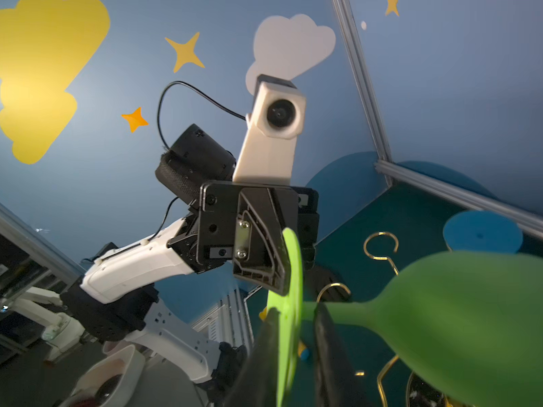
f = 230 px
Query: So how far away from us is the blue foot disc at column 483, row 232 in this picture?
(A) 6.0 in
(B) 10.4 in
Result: B
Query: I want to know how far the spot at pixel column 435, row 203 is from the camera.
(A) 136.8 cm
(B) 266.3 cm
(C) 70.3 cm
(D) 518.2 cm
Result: C
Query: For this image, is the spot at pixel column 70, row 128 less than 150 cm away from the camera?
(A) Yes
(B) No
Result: A
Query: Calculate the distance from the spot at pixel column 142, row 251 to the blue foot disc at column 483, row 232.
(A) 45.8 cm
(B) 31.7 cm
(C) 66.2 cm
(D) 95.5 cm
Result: A
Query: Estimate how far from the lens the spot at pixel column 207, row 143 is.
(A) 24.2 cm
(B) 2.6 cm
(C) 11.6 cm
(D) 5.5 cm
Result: A
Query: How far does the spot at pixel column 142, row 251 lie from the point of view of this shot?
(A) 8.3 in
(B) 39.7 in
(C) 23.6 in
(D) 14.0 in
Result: D
